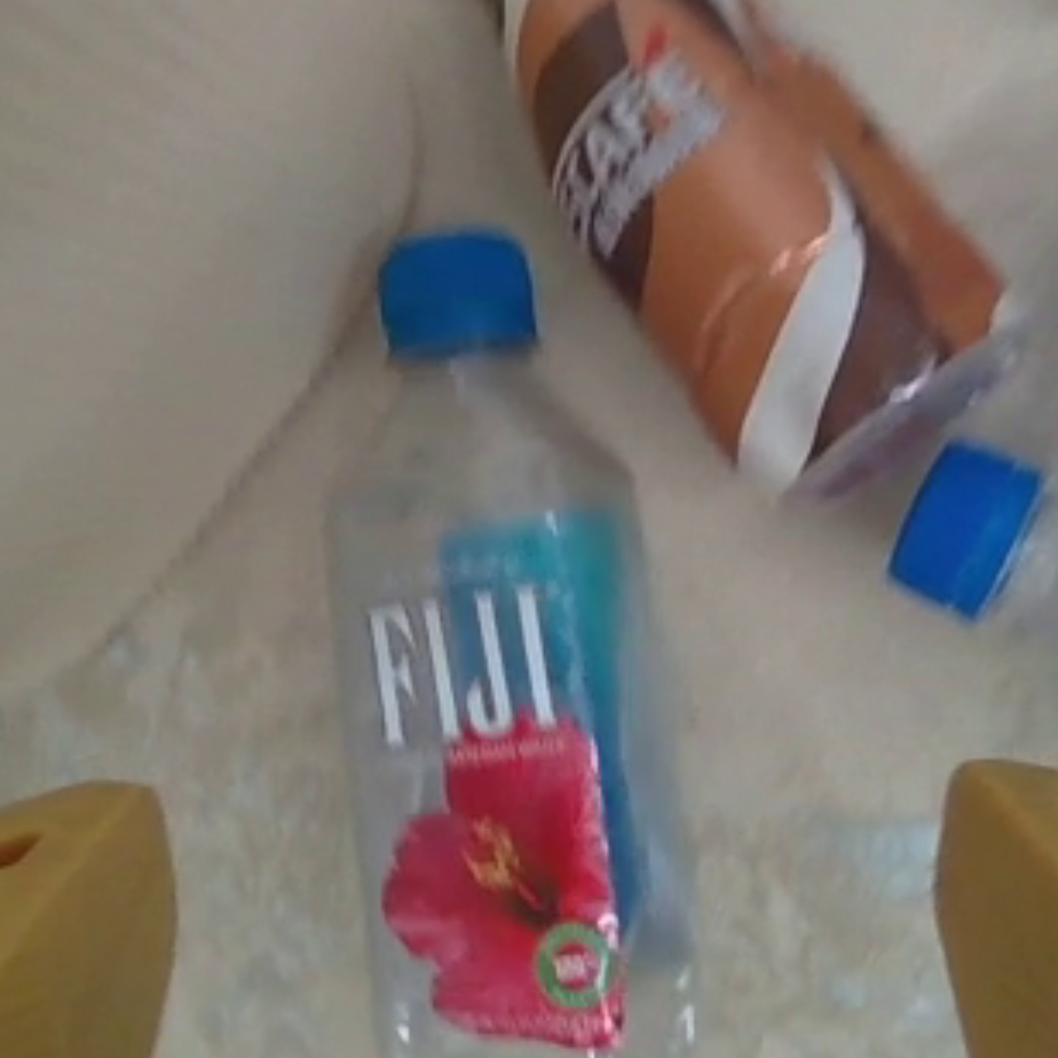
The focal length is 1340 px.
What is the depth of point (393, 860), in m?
0.230
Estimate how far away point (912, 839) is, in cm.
26.3
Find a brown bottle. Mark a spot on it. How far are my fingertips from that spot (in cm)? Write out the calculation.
Where the fingertips would meet: pixel (544, 826), depth ≈ 9.4 cm
Brown bottle: pixel (702, 180), depth ≈ 22.8 cm
Ahead = object depth - fingertip depth = 22.8 - 9.4 = 13.4 cm
Right of the fingertips ≈ 2.8 cm
Down from the fingertips ≈ -6.1 cm
Straight-line distance = √(ahead² + right² + down²) = √(13.4² + 2.8² + (-6.1)²) = 15.0 cm
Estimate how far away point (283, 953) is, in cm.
29.0
